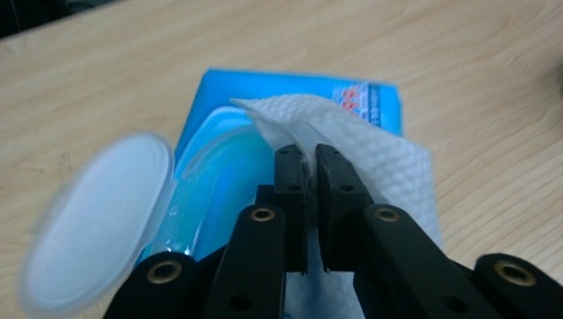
Is the spot at <93, 41> nearer than 10cm to the camera or not? (yes/no)

No

Say the depth of the spot at <360, 245>.

7.5cm

Depth reading at the spot at <389, 17>?

28.2cm

Along the viewing direction, how far away is the spot at <480, 29>?

26.5cm

